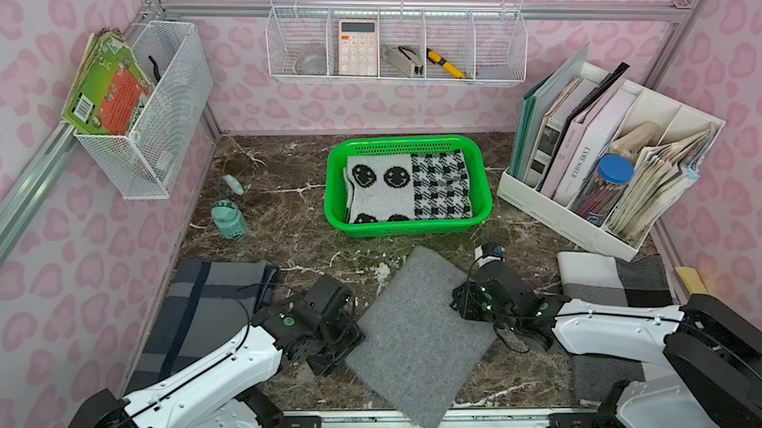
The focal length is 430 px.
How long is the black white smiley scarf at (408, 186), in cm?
29.2
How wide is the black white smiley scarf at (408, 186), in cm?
18.4
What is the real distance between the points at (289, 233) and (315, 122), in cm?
37.0
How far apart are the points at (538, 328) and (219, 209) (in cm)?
70.4
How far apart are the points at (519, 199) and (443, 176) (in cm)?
19.2
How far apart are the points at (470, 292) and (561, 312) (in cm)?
19.2
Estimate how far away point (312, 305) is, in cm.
65.9
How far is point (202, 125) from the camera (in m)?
1.215
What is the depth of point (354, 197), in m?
0.981
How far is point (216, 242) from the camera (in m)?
1.013
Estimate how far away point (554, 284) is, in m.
0.938
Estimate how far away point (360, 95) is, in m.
1.182
